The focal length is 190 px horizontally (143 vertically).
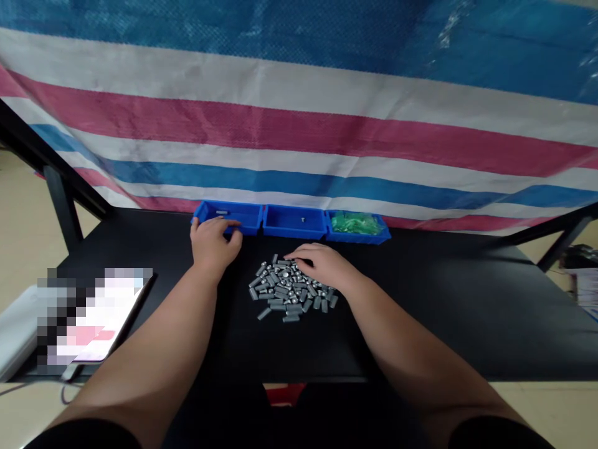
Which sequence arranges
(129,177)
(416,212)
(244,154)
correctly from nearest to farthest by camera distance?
(244,154) < (129,177) < (416,212)

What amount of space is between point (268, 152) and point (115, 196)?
0.596m

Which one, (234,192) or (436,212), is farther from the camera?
(436,212)

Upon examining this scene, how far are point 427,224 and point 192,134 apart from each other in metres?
0.632

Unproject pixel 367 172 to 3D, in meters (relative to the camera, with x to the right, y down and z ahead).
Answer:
(0.127, -0.130, 0.382)

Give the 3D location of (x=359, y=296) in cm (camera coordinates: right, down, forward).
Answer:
(9.8, 15.5, 33.2)

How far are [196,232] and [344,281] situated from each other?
0.971ft

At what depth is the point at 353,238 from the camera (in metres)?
0.473

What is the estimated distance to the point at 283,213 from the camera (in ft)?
1.633

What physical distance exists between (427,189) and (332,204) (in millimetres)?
194

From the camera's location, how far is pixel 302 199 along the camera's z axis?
455mm

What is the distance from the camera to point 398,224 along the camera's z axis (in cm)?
56.9

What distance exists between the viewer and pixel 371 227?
18.77 inches

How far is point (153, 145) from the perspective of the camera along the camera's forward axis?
0.943ft

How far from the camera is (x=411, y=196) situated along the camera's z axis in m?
0.457

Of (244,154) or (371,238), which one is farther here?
(371,238)

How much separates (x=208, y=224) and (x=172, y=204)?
187mm

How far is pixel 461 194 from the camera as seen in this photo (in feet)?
1.498

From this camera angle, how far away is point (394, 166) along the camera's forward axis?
0.373 metres

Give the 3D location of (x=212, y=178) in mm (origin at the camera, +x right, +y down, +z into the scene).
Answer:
(-175, -123, 375)

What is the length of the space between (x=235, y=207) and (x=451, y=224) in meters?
0.623

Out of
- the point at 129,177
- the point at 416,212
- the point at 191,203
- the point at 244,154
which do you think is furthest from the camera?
the point at 416,212
